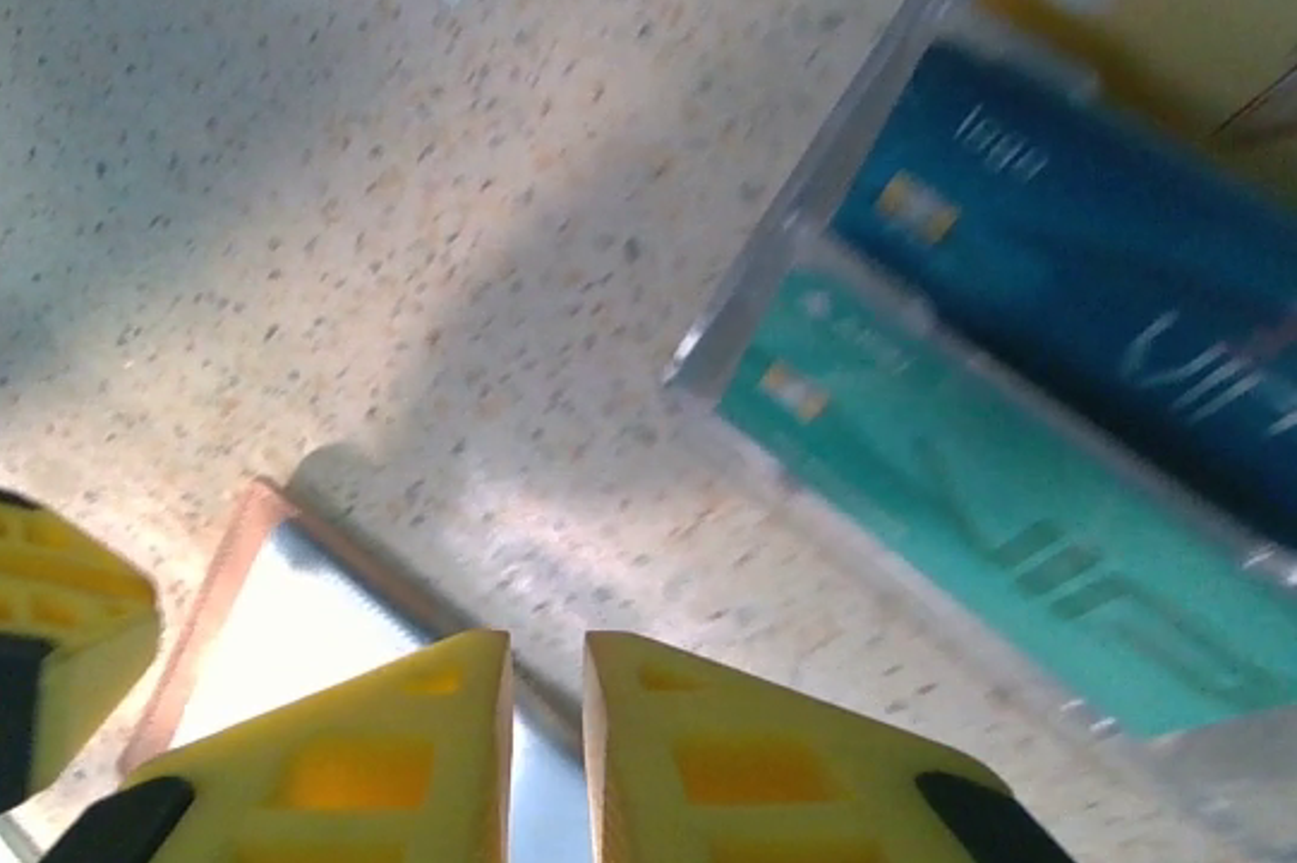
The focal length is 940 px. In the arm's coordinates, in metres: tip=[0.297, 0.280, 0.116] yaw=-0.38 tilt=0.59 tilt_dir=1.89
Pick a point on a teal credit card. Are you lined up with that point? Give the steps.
Teal credit card: pixel (962, 466)
Going straight down, the gripper lands at: (751, 493)
Gap right in the image ≈ 0.038 m
Gap up in the image ≈ 0.012 m
Image right, in the arm's axes = (cos(yaw), sin(yaw)) = (cos(-0.38), sin(-0.38)) = (0.929, -0.371)
Image up, in the arm's axes = (-sin(yaw), cos(yaw)) = (0.371, 0.929)
Move = gap right × image right + gap up × image up = 0.038 × (0.929, -0.371) + 0.012 × (0.371, 0.929) = (0.040, -0.003) m
Target = tip + move = (0.297, 0.280) + (0.040, -0.003) = (0.337, 0.277) m
Distance to move = √(0.040² + (-0.003)²) = 0.040 m
Lined up (within 0.02 m)? 0.040 ≥ 0.02, so no
